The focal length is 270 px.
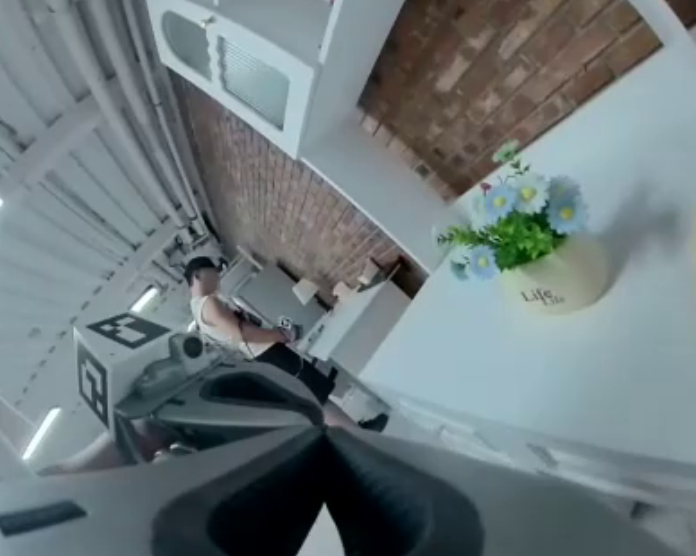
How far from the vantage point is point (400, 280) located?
5.145 feet

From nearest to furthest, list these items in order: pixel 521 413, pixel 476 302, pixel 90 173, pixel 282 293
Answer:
pixel 521 413 < pixel 476 302 < pixel 90 173 < pixel 282 293

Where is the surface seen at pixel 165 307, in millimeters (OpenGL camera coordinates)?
(-3336, -523, -4318)

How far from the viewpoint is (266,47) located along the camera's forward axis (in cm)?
47.2

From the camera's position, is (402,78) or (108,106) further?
(108,106)

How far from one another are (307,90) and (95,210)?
8.593ft

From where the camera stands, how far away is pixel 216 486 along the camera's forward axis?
0.055 metres

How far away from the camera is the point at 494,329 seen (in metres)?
0.381

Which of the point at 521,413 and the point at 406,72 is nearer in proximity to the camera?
the point at 521,413

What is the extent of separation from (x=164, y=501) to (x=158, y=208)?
363.6cm

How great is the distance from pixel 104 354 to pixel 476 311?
503mm

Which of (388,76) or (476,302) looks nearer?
(476,302)

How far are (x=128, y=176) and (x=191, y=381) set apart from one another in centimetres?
287.6

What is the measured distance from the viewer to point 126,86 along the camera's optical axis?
107.3cm

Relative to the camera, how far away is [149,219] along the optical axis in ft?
9.128

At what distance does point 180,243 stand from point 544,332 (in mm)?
4264

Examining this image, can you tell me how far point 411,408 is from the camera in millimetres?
536

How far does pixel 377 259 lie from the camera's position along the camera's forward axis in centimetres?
158.0

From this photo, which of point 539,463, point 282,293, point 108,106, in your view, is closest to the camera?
point 539,463

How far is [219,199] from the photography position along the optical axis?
102.78 inches

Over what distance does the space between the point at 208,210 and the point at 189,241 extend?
478 mm

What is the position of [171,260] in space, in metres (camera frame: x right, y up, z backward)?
(-2.749, 0.294, -3.722)

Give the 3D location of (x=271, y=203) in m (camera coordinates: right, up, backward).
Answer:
(-0.548, 0.549, -1.894)
